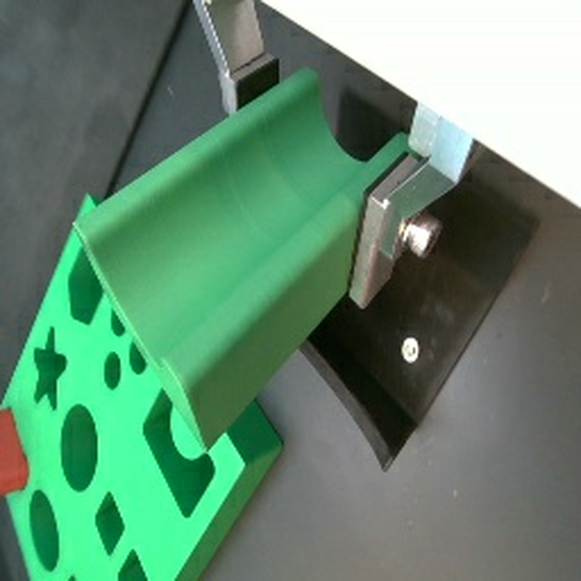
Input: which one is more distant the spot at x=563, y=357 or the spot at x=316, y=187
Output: The spot at x=563, y=357 is the farther one.
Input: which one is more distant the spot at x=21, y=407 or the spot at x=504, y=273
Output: The spot at x=21, y=407 is the farther one.
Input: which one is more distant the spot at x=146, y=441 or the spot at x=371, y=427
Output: The spot at x=146, y=441 is the farther one.
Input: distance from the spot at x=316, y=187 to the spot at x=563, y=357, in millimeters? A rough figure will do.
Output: approx 148 millimeters
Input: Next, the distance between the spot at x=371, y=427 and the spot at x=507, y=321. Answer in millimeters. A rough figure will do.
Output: Around 97 millimeters, point to point.
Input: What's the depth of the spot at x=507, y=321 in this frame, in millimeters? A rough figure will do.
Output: Looks like 196 millimeters.
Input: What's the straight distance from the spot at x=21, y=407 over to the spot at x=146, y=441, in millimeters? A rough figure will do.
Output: Somewhere around 174 millimeters.
